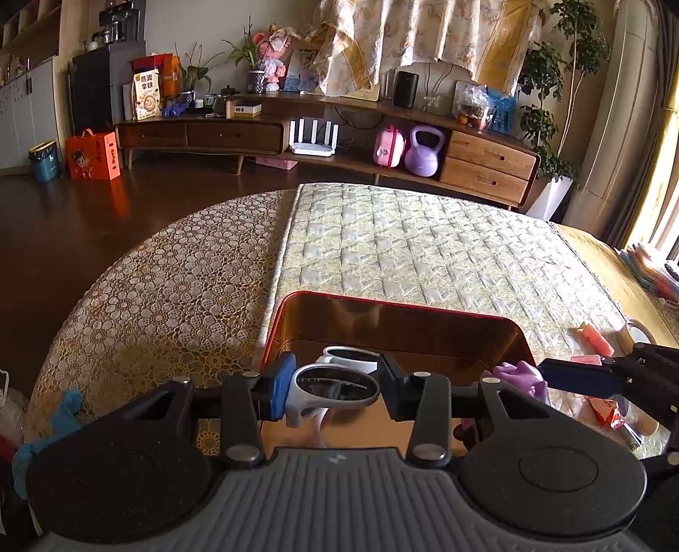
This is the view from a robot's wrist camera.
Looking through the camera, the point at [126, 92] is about 137.6 cm away.
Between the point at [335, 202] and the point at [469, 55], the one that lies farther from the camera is the point at [469, 55].
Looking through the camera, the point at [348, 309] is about 22.1 cm away.
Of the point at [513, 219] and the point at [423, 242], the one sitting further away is the point at [513, 219].
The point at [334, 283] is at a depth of 32.3 cm.
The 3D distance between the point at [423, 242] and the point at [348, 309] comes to 22.8 cm.
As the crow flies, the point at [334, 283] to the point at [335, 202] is 16.1 cm.
